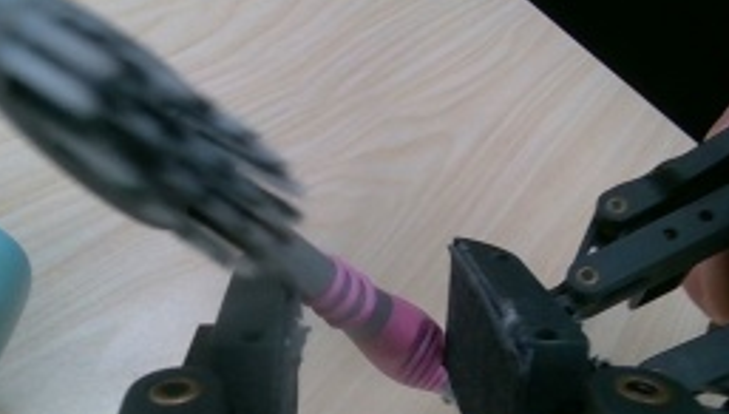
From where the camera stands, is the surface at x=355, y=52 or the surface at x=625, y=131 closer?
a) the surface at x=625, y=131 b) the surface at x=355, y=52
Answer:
b
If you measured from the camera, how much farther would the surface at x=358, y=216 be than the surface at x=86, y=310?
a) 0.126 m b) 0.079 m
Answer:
b
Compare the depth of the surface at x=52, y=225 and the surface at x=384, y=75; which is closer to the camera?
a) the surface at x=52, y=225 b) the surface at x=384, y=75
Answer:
a
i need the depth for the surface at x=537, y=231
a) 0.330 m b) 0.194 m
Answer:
a
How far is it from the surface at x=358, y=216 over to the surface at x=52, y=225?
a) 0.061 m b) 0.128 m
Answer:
b
